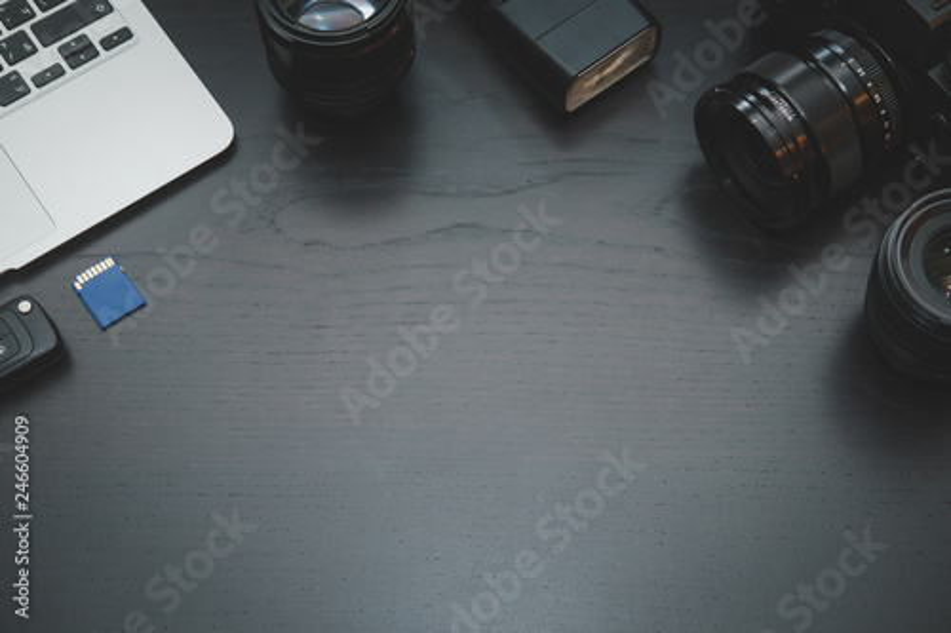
The real width of the black camera lens @ column 799, row 126 is roughly 6.6 cm.
The real width of the blue sd memory card is roughly 2.3 cm.
The 3D distance between the black camera lens @ column 799, row 126 and the blue sd memory card @ column 107, row 291 comes to 30.8 cm.
